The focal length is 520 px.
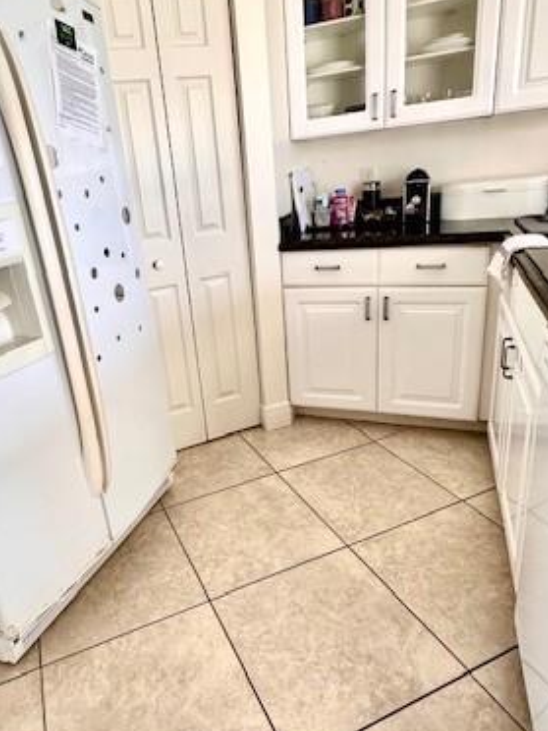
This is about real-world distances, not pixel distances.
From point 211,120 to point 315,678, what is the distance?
1934 mm

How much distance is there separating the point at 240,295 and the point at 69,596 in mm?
1358

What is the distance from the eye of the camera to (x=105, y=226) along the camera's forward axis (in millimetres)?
1479

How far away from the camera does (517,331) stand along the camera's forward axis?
1511 millimetres

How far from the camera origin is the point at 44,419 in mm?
1307

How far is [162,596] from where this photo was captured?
1.61 m

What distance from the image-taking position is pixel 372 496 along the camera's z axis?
2052 millimetres

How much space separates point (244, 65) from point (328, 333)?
3.76 ft

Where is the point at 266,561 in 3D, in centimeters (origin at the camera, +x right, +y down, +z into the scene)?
(-4, 65, 174)

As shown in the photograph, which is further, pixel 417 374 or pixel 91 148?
pixel 417 374

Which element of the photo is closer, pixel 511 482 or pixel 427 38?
pixel 511 482

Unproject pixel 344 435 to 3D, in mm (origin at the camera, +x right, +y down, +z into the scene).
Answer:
(311, 321, 2478)

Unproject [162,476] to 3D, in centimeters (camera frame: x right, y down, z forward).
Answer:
(-42, 41, 188)

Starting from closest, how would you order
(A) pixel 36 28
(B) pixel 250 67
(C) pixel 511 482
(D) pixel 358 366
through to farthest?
(A) pixel 36 28, (C) pixel 511 482, (B) pixel 250 67, (D) pixel 358 366

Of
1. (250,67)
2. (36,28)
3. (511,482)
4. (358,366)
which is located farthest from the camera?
(358,366)

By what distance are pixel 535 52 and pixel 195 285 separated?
1.59 m

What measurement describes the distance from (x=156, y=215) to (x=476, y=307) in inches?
52.1

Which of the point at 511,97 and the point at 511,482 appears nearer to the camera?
the point at 511,482

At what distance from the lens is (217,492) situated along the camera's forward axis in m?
2.11

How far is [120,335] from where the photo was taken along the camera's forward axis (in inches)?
62.1

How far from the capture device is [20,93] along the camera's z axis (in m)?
1.14

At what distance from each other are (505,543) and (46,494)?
4.70 feet

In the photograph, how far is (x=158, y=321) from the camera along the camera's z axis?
7.06ft
